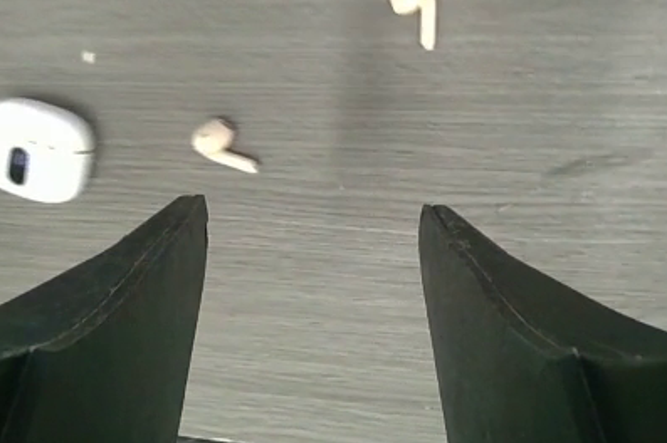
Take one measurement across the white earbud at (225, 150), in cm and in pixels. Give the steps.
True span: about 2.9 cm
Edges: (201, 126), (246, 171)
Span in pixels = sqrt((246 - 201)^2 + (171 - 126)^2) = 64 px
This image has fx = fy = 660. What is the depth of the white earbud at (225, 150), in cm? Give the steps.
Distance = focal length * true span / span in pixels = 660 * 2.9 / 64 = 29.9 cm
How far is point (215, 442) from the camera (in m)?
0.33
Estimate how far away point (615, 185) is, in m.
0.27
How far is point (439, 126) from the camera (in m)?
0.28
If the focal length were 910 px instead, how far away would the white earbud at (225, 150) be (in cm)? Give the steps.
Distance = focal length * true span / span in pixels = 910 * 2.9 / 64 = 41.2 cm
